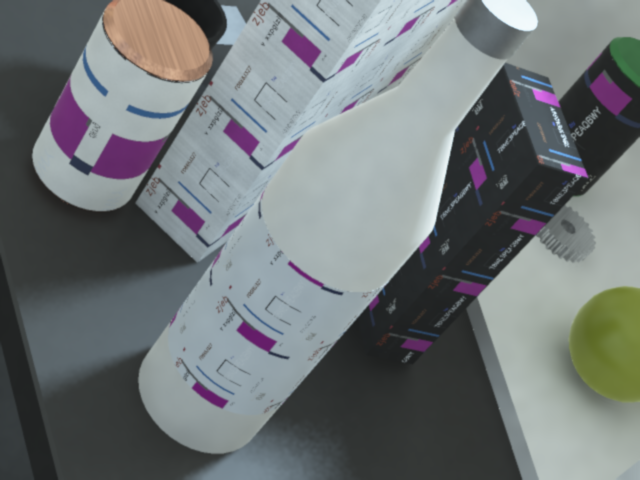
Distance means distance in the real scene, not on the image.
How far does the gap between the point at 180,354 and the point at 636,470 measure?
0.269 metres

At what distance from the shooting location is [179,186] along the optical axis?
2.505ft

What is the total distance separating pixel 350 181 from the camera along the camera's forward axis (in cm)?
56.7

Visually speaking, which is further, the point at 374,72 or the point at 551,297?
the point at 551,297

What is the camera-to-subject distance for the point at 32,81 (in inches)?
31.99

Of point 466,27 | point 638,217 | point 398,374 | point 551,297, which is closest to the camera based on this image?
point 466,27

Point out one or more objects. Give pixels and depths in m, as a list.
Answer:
- box (479,212): 0.728 m
- bottle (322,241): 0.580 m

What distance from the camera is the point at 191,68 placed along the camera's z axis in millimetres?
697

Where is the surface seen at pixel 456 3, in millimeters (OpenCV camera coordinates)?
(88, -153, 821)

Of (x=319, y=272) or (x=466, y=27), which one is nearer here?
(x=466, y=27)

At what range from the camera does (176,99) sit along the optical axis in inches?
27.77

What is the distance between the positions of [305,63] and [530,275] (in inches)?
12.48

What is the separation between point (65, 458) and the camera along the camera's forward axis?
0.645 m

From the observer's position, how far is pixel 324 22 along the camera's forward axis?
66.6cm

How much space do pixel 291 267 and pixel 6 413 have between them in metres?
1.279

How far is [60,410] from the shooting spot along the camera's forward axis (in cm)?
66.2

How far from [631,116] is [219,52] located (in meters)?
0.317

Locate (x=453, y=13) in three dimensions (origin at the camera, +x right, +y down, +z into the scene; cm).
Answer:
(8.8, -15.0, 84.0)
